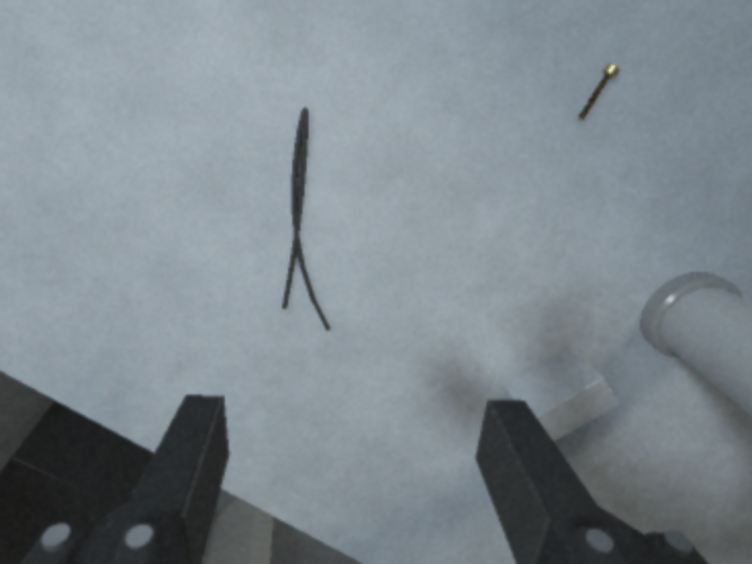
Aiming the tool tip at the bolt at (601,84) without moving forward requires 21.1 centimetres right and 8.6 centimetres up.
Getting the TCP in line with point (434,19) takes 7.3 centimetres right and 13.0 centimetres up.
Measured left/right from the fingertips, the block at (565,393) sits 22.1 centimetres right.
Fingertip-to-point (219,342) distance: 35.2 centimetres.
